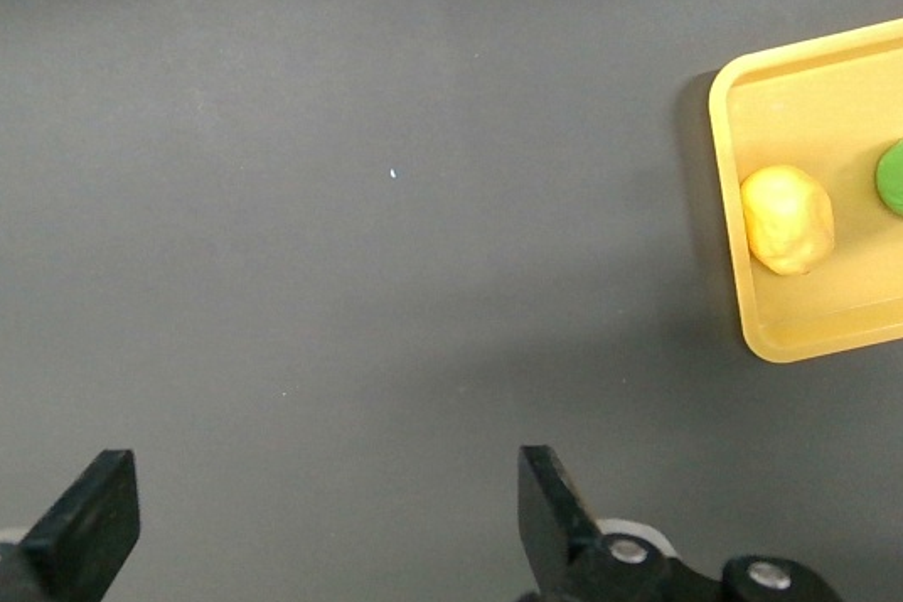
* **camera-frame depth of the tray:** 0.553 m.
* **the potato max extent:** 0.090 m.
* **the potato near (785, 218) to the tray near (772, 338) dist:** 0.108 m.
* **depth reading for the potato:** 0.514 m.
